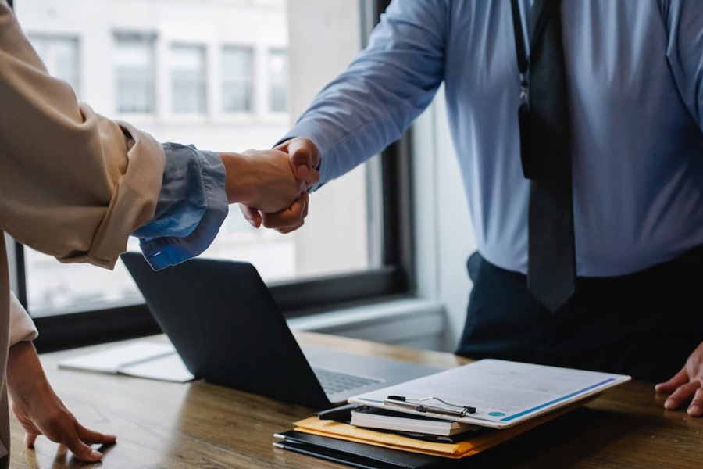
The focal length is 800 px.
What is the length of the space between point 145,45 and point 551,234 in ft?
4.45

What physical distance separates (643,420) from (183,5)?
1.76 m

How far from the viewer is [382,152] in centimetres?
280

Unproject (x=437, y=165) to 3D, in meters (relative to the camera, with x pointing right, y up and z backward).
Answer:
(0.30, 0.24, -2.80)

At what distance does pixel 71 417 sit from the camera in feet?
3.31

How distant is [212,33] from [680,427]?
5.89 ft

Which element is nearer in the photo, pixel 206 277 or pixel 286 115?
pixel 206 277

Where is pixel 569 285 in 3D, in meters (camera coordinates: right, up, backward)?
(0.36, -0.09, -1.33)

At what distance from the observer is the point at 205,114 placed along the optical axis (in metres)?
2.37

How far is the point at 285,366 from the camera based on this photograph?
1.13 m

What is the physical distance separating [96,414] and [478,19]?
990 millimetres

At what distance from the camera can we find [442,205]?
2805 mm

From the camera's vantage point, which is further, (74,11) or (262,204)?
(74,11)

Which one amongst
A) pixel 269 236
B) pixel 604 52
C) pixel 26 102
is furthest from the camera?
pixel 269 236

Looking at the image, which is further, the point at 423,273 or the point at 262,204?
the point at 423,273

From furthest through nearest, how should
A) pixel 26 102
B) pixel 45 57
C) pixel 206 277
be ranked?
pixel 45 57, pixel 206 277, pixel 26 102

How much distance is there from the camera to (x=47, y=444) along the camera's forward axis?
1038mm

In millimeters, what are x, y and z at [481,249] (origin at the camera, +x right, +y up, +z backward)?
(258, -30, -1585)

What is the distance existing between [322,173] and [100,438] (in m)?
0.64

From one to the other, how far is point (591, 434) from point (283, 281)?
5.17 ft

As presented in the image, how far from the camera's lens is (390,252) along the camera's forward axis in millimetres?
2893

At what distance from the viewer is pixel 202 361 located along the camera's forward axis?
1300 mm

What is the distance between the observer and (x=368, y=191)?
113 inches
